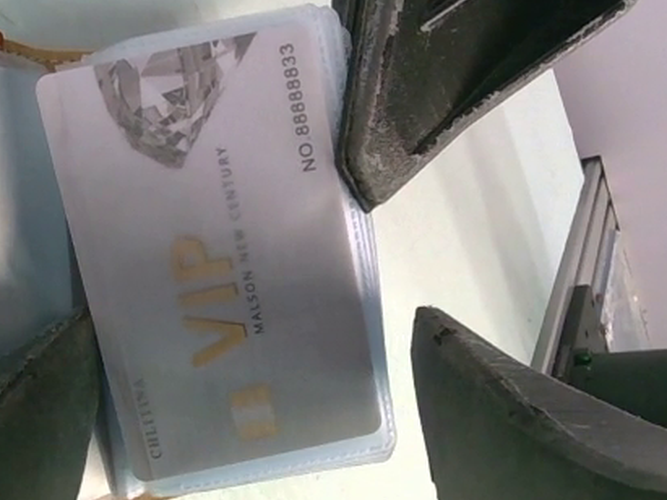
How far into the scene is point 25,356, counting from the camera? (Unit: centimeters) 10.7
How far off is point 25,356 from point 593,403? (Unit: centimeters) 8.4
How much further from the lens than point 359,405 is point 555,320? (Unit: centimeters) 32.8
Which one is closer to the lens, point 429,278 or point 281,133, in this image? point 281,133
